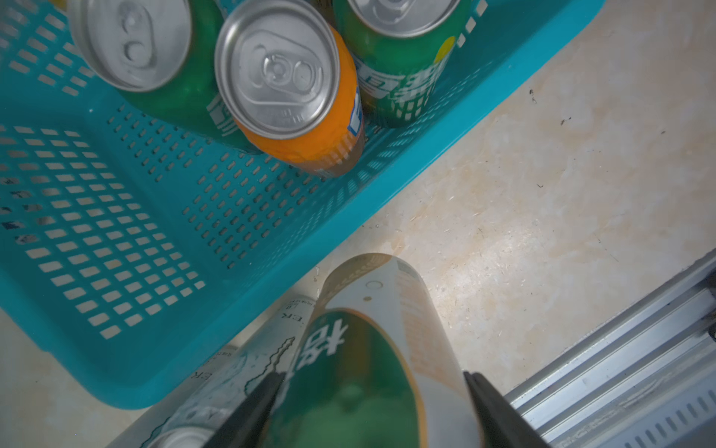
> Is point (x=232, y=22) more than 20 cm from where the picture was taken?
No.
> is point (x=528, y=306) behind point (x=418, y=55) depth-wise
Yes.
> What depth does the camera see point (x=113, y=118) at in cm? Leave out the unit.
22.5
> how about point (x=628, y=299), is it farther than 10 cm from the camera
Yes.
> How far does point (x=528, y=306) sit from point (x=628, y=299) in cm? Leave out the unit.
9.2
